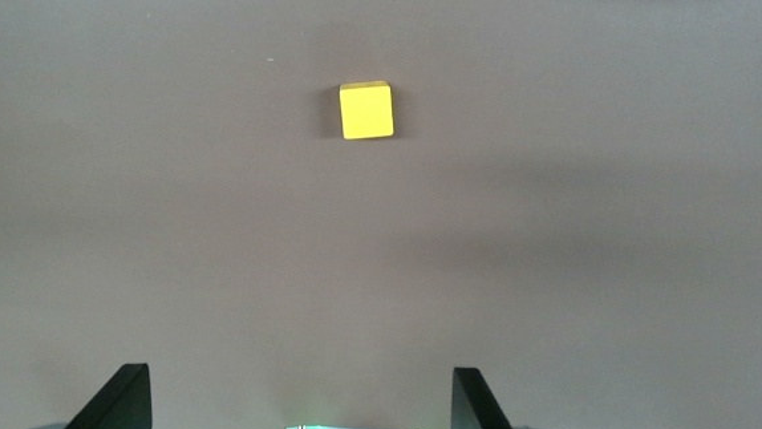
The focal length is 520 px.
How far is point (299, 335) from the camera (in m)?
0.64
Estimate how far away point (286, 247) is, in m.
0.60
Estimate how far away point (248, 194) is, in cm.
58.4
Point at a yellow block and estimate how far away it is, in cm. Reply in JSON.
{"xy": [365, 101], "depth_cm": 49.9}
